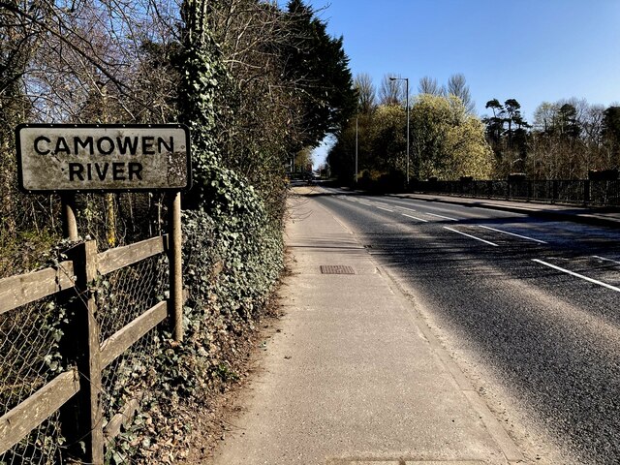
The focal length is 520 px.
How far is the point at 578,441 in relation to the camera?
3629 millimetres

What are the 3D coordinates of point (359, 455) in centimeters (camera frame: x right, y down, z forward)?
(32, 144, 334)

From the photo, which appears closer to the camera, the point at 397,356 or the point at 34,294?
the point at 34,294

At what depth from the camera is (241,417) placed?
392 centimetres

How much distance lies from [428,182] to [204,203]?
150 ft

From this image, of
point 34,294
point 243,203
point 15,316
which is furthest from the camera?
point 243,203

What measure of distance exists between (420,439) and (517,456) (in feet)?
2.05

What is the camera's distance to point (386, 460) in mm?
3270

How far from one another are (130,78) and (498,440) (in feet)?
23.0

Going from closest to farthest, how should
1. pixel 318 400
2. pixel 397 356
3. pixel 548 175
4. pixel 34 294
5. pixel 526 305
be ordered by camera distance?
pixel 34 294 → pixel 318 400 → pixel 397 356 → pixel 526 305 → pixel 548 175

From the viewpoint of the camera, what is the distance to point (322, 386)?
4531 millimetres

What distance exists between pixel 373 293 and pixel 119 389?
18.7 feet

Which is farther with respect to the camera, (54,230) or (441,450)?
(54,230)

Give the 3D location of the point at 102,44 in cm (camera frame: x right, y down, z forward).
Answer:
(-327, -297, 814)

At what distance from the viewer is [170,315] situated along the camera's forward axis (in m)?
4.01

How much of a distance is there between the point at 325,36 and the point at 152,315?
3203 centimetres

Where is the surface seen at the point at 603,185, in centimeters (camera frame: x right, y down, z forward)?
(1281, -205, 2258)

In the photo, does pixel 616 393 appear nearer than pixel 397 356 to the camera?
Yes

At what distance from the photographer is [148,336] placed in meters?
3.74

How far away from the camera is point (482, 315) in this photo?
7.09 metres

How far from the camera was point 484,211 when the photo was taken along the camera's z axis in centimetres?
2542

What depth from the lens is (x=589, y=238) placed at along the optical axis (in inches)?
572

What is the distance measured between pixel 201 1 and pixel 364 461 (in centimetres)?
581
